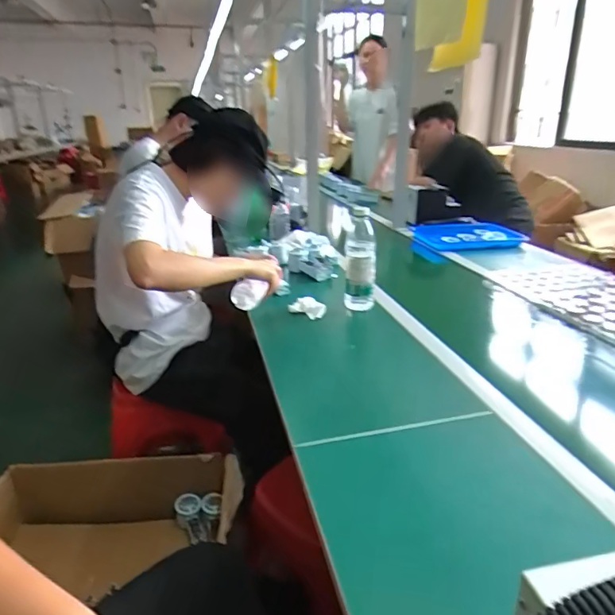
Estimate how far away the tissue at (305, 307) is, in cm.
108.5
